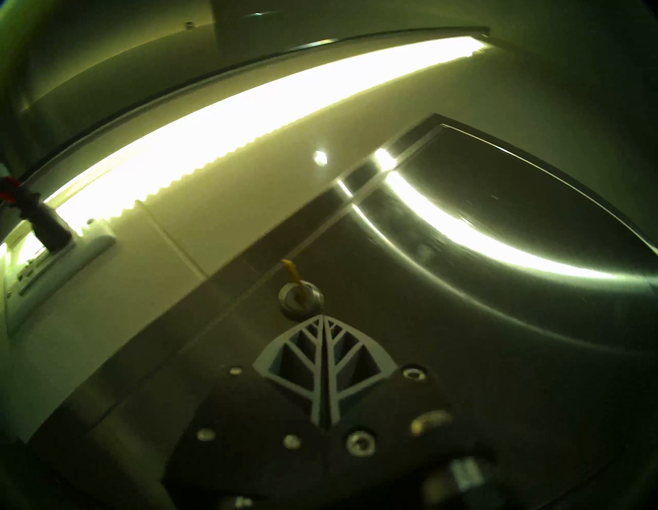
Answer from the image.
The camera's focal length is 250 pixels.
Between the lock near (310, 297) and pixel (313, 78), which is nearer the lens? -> The lock near (310, 297)
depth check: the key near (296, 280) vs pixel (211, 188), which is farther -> Pixel (211, 188)
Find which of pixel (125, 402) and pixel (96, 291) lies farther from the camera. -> Pixel (96, 291)
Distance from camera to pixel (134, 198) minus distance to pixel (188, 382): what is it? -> 8.9 centimetres
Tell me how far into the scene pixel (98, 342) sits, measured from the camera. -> 12.1 centimetres
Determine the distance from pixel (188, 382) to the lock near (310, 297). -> 7.2 centimetres
